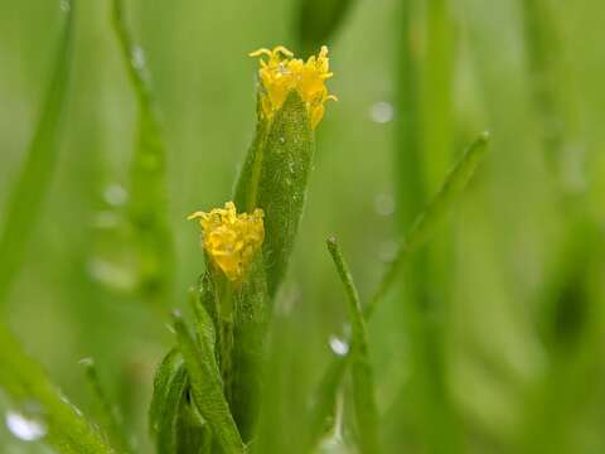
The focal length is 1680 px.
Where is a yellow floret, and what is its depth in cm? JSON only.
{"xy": [294, 78], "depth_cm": 7.0}
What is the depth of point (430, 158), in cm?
8.9
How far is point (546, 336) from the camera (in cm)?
9.6
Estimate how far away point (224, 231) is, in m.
0.067
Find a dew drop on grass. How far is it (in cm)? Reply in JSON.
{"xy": [24, 426], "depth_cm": 6.8}
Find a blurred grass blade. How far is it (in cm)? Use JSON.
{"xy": [402, 259], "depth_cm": 7.6}
